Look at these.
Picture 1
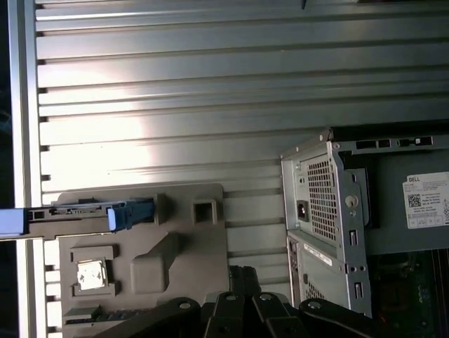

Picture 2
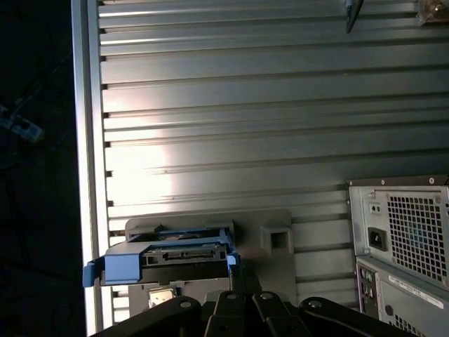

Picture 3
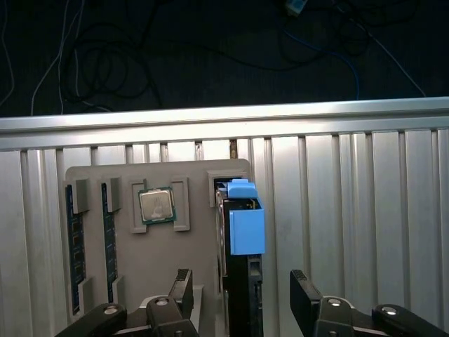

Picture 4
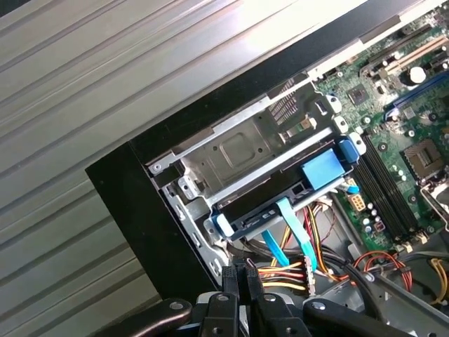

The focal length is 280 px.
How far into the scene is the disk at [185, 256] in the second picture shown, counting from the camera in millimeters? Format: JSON {"value_mm": 218}
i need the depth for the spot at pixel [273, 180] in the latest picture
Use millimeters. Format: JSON {"value_mm": 206}
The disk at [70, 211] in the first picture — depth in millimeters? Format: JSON {"value_mm": 220}
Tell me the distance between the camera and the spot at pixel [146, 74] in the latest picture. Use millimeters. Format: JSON {"value_mm": 362}
